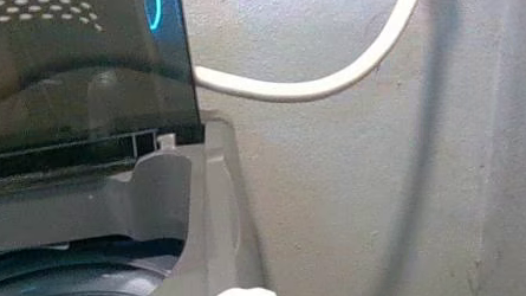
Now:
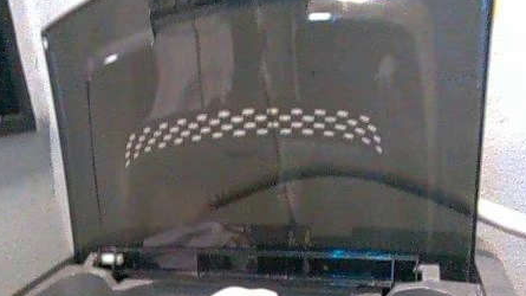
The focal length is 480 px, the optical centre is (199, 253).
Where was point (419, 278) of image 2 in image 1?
[158, 148]
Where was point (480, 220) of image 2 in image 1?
[198, 85]
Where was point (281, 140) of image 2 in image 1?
[3, 29]
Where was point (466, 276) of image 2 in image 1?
[198, 139]
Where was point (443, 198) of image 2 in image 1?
[165, 70]
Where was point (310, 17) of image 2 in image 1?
out of view
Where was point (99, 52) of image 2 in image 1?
out of view
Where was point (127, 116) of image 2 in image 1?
out of view
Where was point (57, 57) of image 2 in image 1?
out of view
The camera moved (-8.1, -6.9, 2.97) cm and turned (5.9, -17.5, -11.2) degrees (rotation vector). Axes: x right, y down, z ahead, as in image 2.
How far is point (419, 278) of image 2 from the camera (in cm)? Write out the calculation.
Same point in image 1: (158, 148)
Lens distortion: small
Without the rotation = (158, 148) rotated by (-5.9, 17.5, 11.2) degrees = (322, 205)
Parallax in x = 322 - 419 = -97 px
Pixels from centre = 322 - 199 = 123 px
Depth = (focal length × move right - pixels from centre × move ahead) / parallax = (480 × (-8.1) - 123 × 2.97) / (-97) = (-3888 - 365.31) / (-97) = -4253.31 / (-97) = 43.8 cm
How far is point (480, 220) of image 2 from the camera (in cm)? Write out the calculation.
Same point in image 1: (198, 85)
Lens distortion: small
Without the rotation = (198, 85) rotated by (-5.9, 17.5, 11.2) degrees = (376, 149)
Parallax in x = 376 - 480 = -104 px
Pixels from centre = 376 - 199 = 177 px
Depth = (focal length × move right - pixels from centre × move ahead) / parallax = (480 × (-8.1) - 177 × 2.97) / (-104) = (-3888 - 525.69) / (-104) = -4413.69 / (-104) = 42.4 cm
